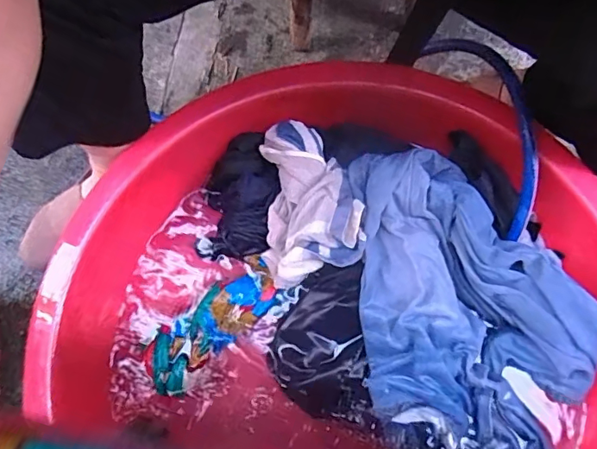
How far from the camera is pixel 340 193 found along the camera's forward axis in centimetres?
59.2

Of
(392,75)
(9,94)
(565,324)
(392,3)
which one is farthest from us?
(392,3)

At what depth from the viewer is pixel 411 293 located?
21.95 inches

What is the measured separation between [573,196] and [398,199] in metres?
0.200

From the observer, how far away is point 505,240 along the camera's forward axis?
581mm

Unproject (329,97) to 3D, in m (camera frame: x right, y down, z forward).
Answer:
(0.038, -0.159, 0.624)

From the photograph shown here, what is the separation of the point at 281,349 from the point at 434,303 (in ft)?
0.643

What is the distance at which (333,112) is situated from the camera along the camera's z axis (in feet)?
2.085

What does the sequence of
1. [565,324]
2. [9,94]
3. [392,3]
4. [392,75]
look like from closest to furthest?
1. [9,94]
2. [565,324]
3. [392,75]
4. [392,3]

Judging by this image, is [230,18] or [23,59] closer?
[23,59]

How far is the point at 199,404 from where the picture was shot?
61.9cm

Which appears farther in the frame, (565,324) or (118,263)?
(118,263)

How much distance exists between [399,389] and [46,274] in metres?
0.428

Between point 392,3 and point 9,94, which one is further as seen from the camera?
point 392,3

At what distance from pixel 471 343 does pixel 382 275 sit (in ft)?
0.407

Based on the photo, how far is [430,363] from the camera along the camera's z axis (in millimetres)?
571

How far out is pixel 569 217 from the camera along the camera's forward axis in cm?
58.7

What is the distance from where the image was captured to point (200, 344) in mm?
635

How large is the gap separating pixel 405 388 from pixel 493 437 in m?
0.118

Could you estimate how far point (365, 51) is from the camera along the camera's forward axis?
30.24 inches

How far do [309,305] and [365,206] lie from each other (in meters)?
0.143

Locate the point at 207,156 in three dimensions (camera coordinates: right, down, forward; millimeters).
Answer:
(-116, -86, 636)

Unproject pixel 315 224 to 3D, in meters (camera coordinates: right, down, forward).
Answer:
(0.019, 0.000, 0.572)
